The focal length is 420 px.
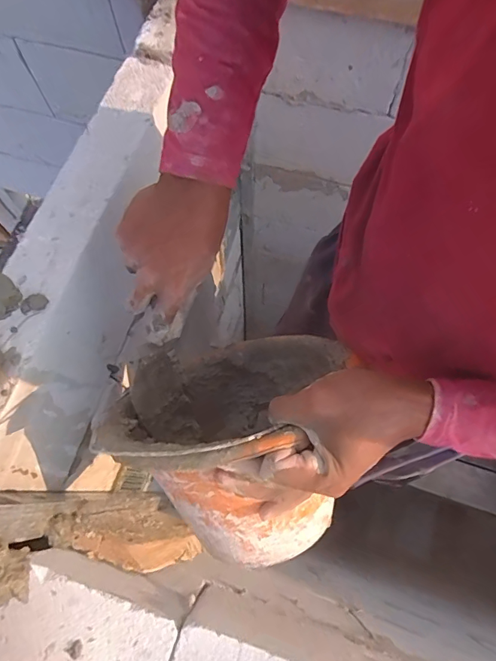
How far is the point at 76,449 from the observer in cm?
55.8

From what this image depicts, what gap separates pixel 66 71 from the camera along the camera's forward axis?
931 mm

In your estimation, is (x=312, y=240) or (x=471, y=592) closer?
(x=312, y=240)

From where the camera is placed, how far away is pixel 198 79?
12.53 inches

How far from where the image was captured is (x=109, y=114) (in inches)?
20.75

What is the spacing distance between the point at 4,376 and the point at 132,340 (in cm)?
24.2

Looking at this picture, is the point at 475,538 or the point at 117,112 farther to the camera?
the point at 475,538

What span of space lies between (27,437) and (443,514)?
6.308ft

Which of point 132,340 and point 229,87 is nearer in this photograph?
point 229,87

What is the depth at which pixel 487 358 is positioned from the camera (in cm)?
32.0

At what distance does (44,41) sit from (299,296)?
733 mm

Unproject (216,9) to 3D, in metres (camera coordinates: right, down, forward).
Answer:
(-0.023, -0.234, 0.308)

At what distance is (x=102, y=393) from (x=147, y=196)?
333mm

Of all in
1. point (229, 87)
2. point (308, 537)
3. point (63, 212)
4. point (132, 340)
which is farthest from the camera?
point (132, 340)

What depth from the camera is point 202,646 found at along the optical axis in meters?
0.332

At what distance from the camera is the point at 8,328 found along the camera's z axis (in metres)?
0.421

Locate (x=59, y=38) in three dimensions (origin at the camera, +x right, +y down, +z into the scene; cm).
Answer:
(-37.6, -58.3, 84.4)

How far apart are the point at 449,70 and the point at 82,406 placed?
0.515m

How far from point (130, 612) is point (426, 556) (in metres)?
1.870

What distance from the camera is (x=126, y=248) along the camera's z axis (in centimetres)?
36.3

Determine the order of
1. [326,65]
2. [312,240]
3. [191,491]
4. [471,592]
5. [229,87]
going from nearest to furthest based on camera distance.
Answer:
[229,87] → [191,491] → [326,65] → [312,240] → [471,592]

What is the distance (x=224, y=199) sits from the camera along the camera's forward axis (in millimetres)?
348

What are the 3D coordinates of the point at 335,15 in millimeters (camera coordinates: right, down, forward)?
(136, -486, 650)
